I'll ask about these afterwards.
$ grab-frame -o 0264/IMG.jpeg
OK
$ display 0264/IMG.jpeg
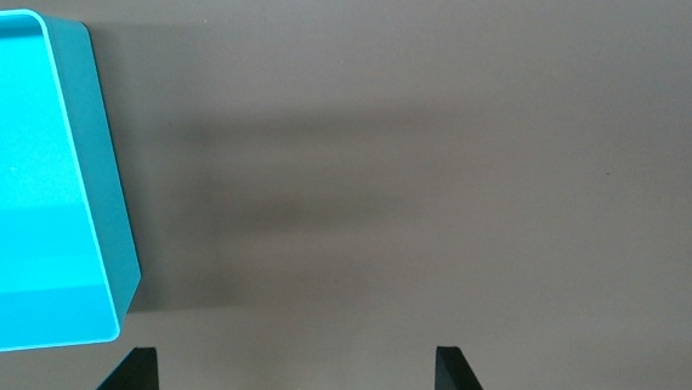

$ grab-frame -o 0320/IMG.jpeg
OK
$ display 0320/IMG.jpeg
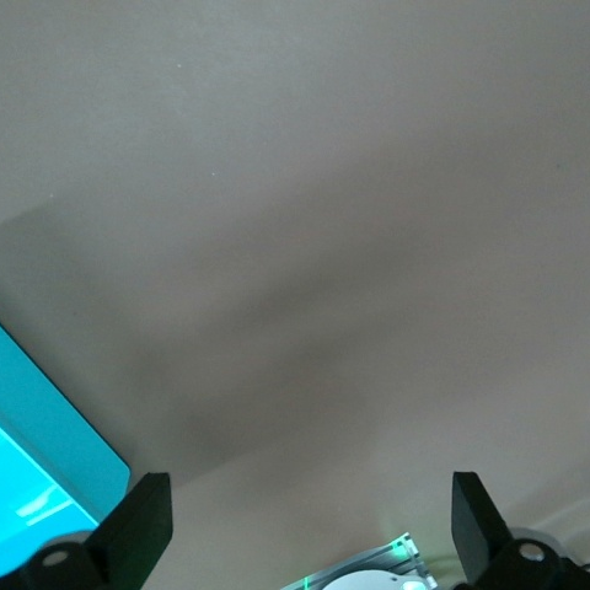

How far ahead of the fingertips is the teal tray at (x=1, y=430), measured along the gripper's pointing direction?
8.9 in
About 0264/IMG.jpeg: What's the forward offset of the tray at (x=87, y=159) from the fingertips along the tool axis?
11.1 in
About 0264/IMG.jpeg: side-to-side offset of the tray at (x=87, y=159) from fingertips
left by 8.5 in
